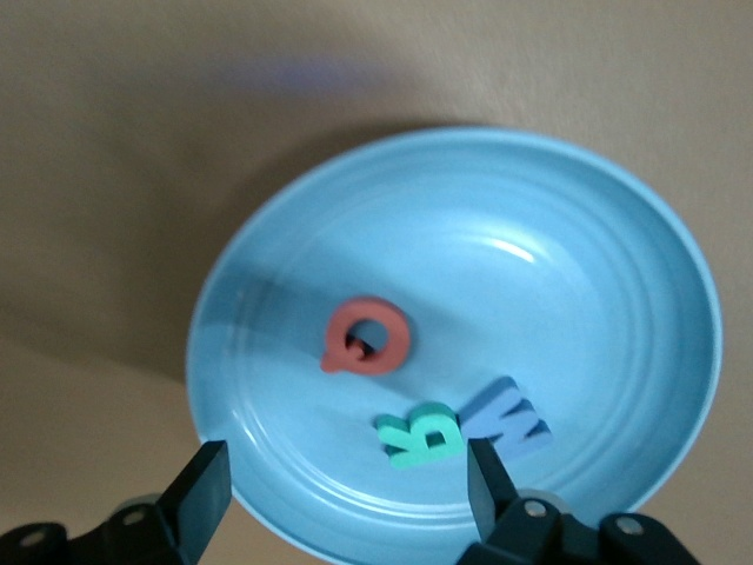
<question>How far must the fingertips go to be at the blue plate near 534,265? (Unit: mm) No need to be exact. Reply in plain English.</question>
<answer>About 95 millimeters from the blue plate near 534,265.</answer>
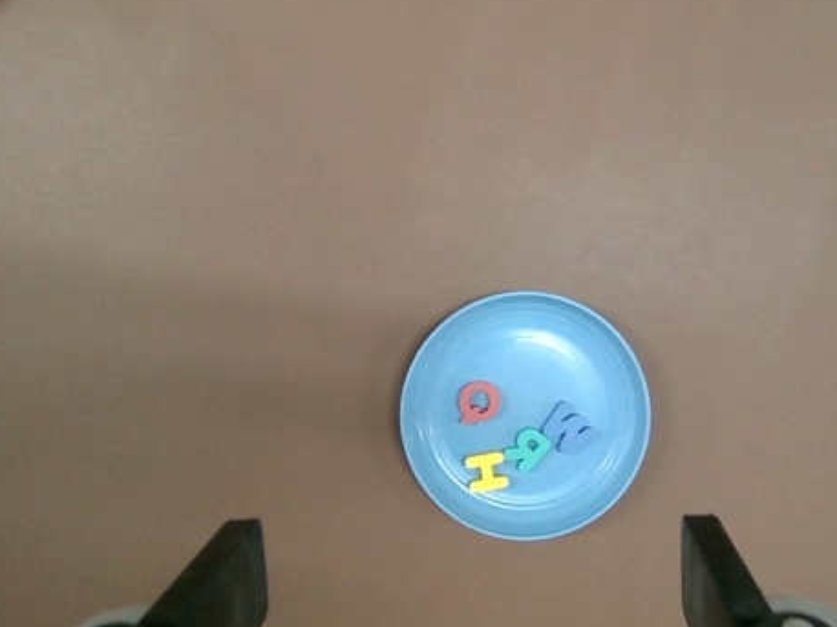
<question>How far must the fingertips go to be at the blue plate near 527,379? (Unit: mm) No need to be exact. Reply in plain English.</question>
<answer>About 411 millimeters from the blue plate near 527,379.</answer>
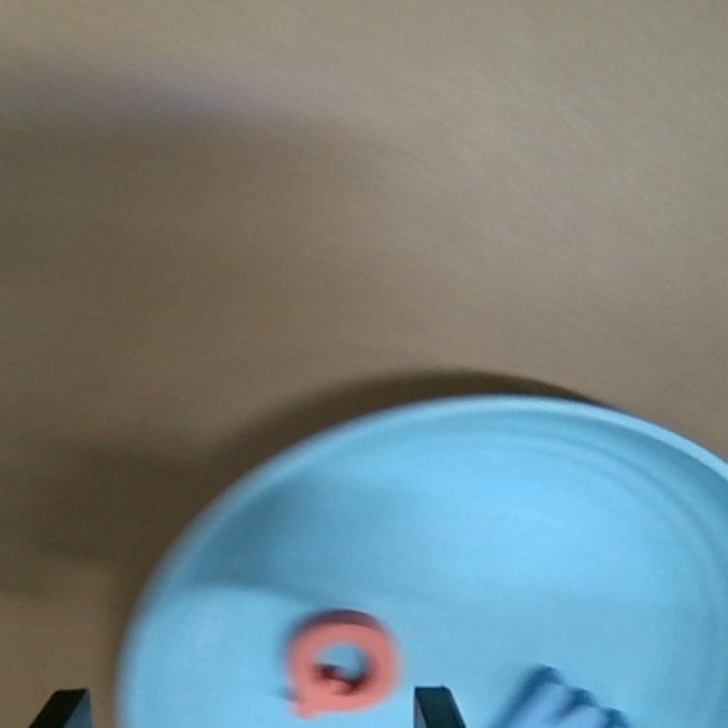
<question>How far must the fingertips go to be at the blue plate near 542,550? (Unit: mm) No need to be exact. Reply in plain English.</question>
<answer>About 95 millimeters from the blue plate near 542,550.</answer>
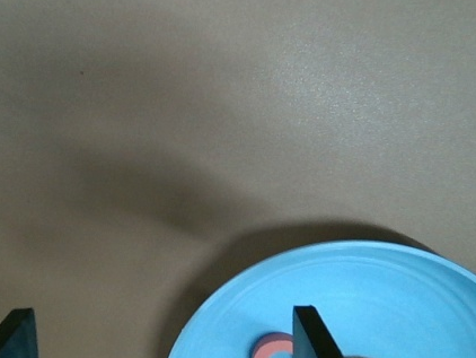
<question>How far must the fingertips go to be at the blue plate near 398,305? (Unit: mm) No need to be exact. Reply in plain English.</question>
<answer>About 136 millimeters from the blue plate near 398,305.</answer>
